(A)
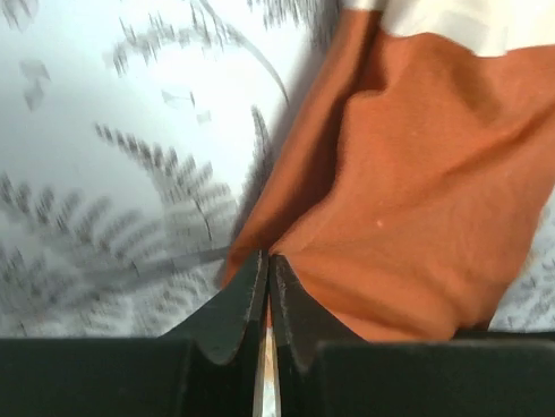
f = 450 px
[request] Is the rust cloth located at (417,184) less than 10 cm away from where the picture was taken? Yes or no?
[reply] No
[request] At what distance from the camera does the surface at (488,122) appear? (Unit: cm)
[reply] 17
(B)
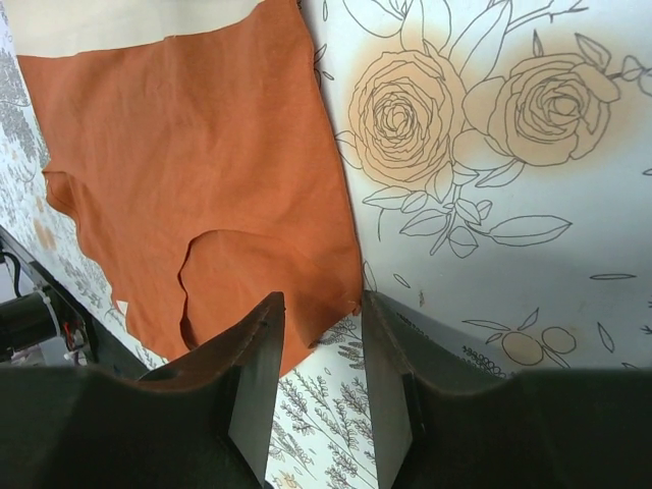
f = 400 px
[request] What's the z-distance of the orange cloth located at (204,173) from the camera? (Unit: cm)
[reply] 19
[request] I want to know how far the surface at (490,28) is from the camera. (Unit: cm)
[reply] 10
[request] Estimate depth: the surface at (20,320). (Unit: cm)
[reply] 46
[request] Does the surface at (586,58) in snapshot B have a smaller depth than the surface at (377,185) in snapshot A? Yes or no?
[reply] Yes
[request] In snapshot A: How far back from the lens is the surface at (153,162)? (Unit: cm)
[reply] 12
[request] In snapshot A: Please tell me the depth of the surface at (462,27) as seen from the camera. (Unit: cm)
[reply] 14
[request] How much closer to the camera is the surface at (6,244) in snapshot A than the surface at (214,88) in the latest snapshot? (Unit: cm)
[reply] 6
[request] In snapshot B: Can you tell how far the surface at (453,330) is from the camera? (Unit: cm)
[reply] 13
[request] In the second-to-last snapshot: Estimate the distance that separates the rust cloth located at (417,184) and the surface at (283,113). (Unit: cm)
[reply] 6
